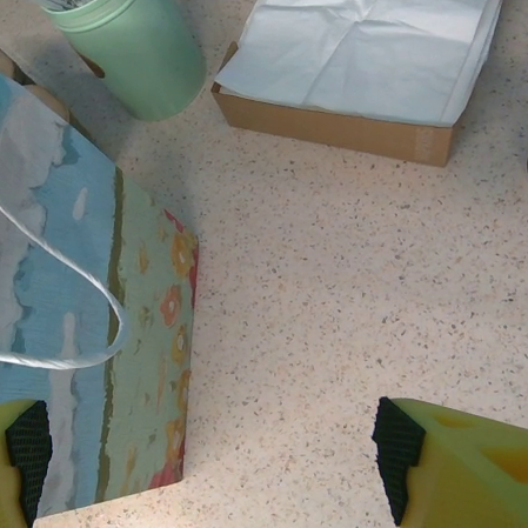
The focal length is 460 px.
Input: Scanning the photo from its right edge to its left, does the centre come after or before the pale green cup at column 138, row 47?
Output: before
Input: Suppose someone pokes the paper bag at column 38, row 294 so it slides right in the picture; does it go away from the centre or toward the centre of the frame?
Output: toward the centre
